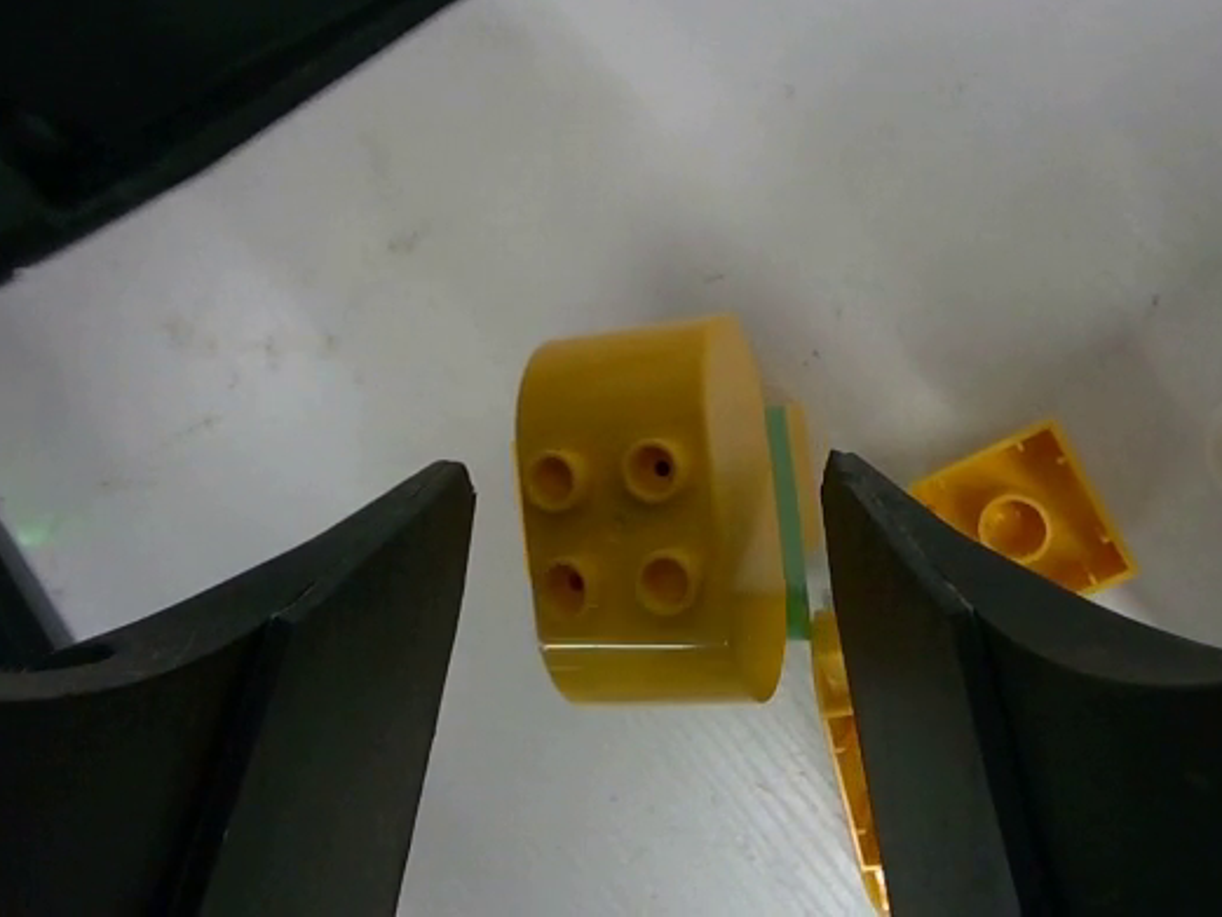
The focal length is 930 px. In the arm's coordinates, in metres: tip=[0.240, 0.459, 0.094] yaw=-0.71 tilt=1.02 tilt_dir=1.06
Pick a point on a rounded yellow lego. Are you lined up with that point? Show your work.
Rounded yellow lego: pixel (643, 465)
Going straight down, the gripper lands at: (645, 480)
Gap right in the picture ≈ 0.004 m
Gap up in the picture ≈ 0.003 m
Picture right, in the arm's axes = (cos(yaw), sin(yaw)) = (cos(-0.71), sin(-0.71)) = (0.758, -0.652)
Picture up, in the arm's axes = (-sin(yaw), cos(yaw)) = (0.652, 0.758)
Move = gap right × picture right + gap up × picture up = 0.004 × (0.758, -0.652) + 0.003 × (0.652, 0.758) = (0.005, 0.000) m
Target = tip + move = (0.240, 0.459) + (0.005, 0.000) = (0.245, 0.459) m
Length of the move = √(0.005² + 0.000²) = 0.005 m
Lined up (within 0.02 m)? 0.005 < 0.02, so yes
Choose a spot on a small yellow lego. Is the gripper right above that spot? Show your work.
Small yellow lego: pixel (1019, 496)
Going straight down, the gripper lands at: (645, 480)
Gap right in the picture ≈ 0.058 m
Gap up in the picture ≈ -0.004 m
Picture right, in the arm's axes = (cos(yaw), sin(yaw)) = (cos(-0.71), sin(-0.71)) = (0.758, -0.652)
Picture up, in the arm's axes = (-sin(yaw), cos(yaw)) = (0.652, 0.758)
Move = gap right × picture right + gap up × picture up = 0.058 × (0.758, -0.652) + (-0.004) × (0.652, 0.758) = (0.041, -0.041) m
Target = tip + move = (0.240, 0.459) + (0.041, -0.041) = (0.281, 0.418) m
Length of the move = √(0.041² + (-0.041)²) = 0.058 m
Lined up (within 0.02 m)? 0.058 ≥ 0.02, so no
